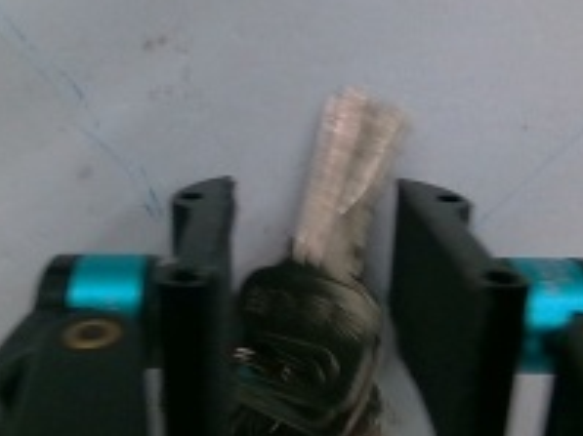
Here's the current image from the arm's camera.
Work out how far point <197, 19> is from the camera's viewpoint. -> About 11.3 centimeters from the camera.
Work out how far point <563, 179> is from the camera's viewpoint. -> About 11.4 centimeters from the camera.
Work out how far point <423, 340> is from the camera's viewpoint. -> About 8.6 centimeters from the camera.
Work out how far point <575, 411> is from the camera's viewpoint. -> About 6.7 centimeters from the camera.
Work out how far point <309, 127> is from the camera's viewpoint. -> About 11.3 centimeters from the camera.
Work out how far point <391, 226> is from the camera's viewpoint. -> About 10.4 centimeters from the camera.
